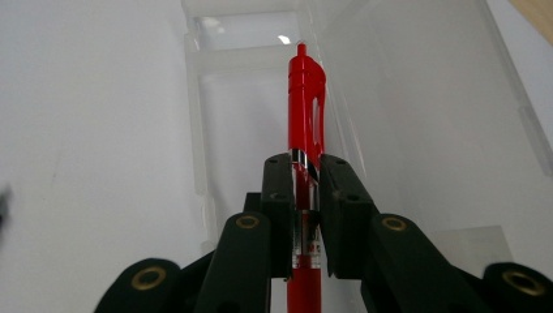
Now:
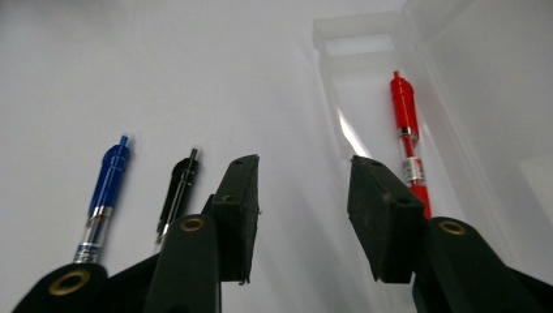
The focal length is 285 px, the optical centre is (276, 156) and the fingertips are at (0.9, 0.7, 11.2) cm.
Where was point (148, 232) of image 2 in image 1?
out of view
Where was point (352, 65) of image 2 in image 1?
[237, 60]
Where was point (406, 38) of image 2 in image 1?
[310, 23]
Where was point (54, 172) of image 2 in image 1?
out of view
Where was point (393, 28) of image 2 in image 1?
[299, 5]
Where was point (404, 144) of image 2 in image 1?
[296, 181]
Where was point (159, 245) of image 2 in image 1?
out of view
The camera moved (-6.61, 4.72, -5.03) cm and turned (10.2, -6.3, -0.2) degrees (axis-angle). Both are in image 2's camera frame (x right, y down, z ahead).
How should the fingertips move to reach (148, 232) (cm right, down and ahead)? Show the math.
Same point in image 1: out of view, so can't triangulate
Depth: about 17.7 cm
Right of the camera = (x - centre x) * depth / focal length = (148 - 276) * 17.7 / 285 = -7.9 cm
Down from the camera = (y - centre y) * depth / focal length = (232 - 156) * 17.7 / 285 = 4.7 cm
Offset = (right, down, depth) - fingertips = (-7.9, 4.7, 17.7) - (0.9, 0.7, 11.2) = (-8.8, 4.0, 6.5) cm
Between the fingers? no
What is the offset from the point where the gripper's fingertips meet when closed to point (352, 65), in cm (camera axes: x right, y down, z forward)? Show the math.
Same point in image 1: (237, 60)
Lens distortion: small
With the camera's turn undone = (237, 60) rotated by (-10.2, 6.3, 0.2) degrees = (270, 114)
Shift in x = 270 - 352 = -82 px
Pixels from centre = 270 - 276 = -6 px
Depth = (focal length * move right - pixels from centre * move ahead) / shift = (285 * (-6.61) - (-6) * (-5.03)) / (-82) = (-1883.85 - 30.18) / (-82) = -1914.03 / (-82) = 23.3 cm
Right of the camera = (x - centre x) * depth / focal length = (352 - 276) * 23.3 / 285 = 6.2 cm
Down from the camera = (y - centre y) * depth / focal length = (65 - 156) * 23.3 / 285 = -7.4 cm
Offset = (right, down, depth) - fingertips = (6.2, -7.4, 23.3) - (0.9, 0.7, 11.2) = (5.3, -8.1, 12.1) cm
Between the fingers? no
